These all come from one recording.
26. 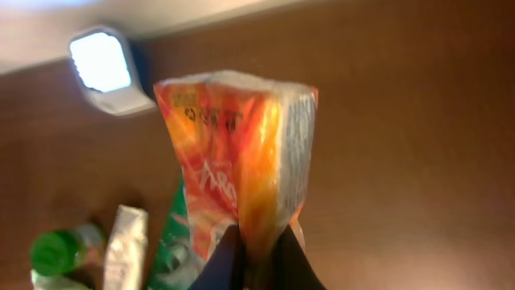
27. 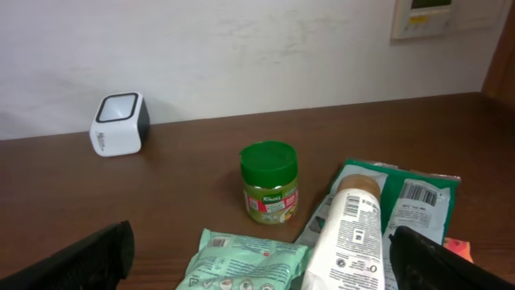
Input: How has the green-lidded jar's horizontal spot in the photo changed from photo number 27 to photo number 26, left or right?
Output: left
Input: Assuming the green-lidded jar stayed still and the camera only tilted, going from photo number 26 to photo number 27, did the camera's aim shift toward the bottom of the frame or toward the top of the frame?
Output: toward the bottom of the frame
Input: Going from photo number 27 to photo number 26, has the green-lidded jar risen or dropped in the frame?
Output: dropped
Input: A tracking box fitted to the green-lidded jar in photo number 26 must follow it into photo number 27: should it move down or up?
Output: up
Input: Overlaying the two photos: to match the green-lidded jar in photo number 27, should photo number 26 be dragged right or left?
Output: right
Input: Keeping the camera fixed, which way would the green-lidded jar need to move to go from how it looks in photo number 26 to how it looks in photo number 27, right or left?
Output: right
